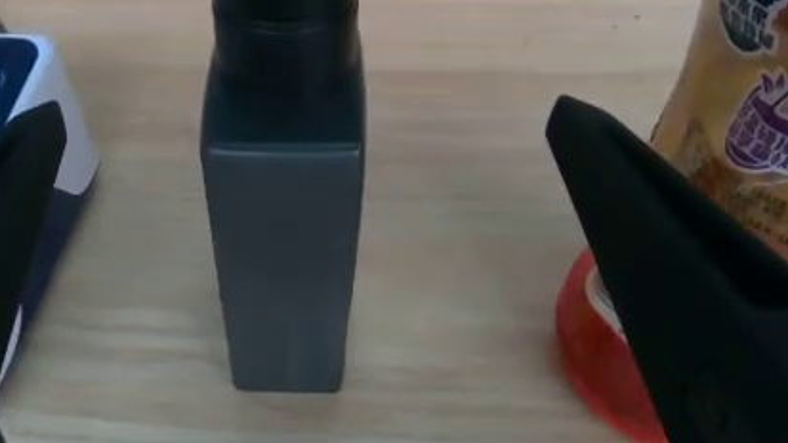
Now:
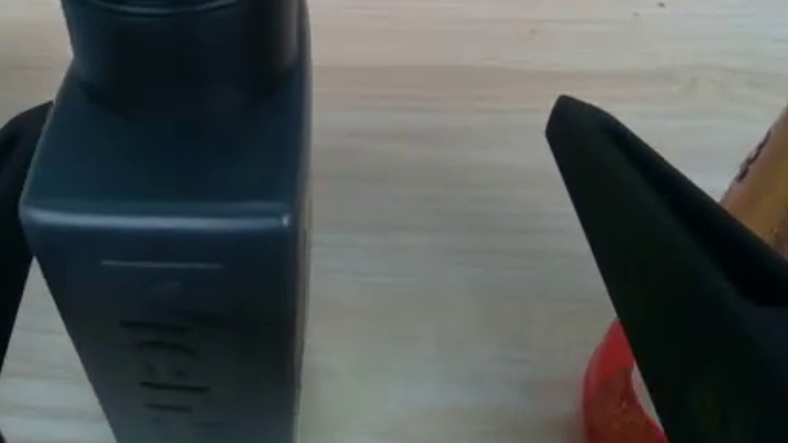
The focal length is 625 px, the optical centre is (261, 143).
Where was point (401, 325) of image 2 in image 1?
[421, 268]
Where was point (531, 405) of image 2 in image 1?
[521, 323]
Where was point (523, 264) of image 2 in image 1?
[517, 223]
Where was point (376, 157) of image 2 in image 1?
[399, 143]
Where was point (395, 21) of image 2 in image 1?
[411, 32]
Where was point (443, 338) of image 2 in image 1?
[454, 277]
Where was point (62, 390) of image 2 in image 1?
[163, 316]
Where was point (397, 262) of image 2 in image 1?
[417, 222]
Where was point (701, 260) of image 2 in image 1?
on the gripper
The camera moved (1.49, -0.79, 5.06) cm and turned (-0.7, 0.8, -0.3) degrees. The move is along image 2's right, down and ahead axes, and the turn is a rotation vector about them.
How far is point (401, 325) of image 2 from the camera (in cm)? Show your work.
In image 1: (421, 268)
Lens distortion: small
Corrected for the turn = (421, 268) rotated by (0.7, -0.8, 0.3) degrees = (411, 260)
Shift in y = 260 − 325 = -65 px
Pixels from centre = 260 − 143 = 117 px
Depth = (focal length × move down − pixels from centre × move ahead) ÷ shift = (625 × (-0.79) − 117 × 5.06) ÷ (-65) = (-493.75 − 592.02) ÷ (-65) = -1085.77 ÷ (-65) = 16.7 cm
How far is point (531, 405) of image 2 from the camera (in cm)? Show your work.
In image 1: (521, 323)
Lens distortion: small
Corrected for the turn = (521, 323) rotated by (0.7, -0.8, 0.3) degrees = (509, 315)
Shift in y = 315 − 405 = -90 px
Pixels from centre = 315 − 143 = 172 px
Depth = (focal length × move down − pixels from centre × move ahead) ÷ shift = (625 × (-0.79) − 172 × 5.06) ÷ (-90) = (-493.75 − 870.32) ÷ (-90) = -1364.07 ÷ (-90) = 15.2 cm
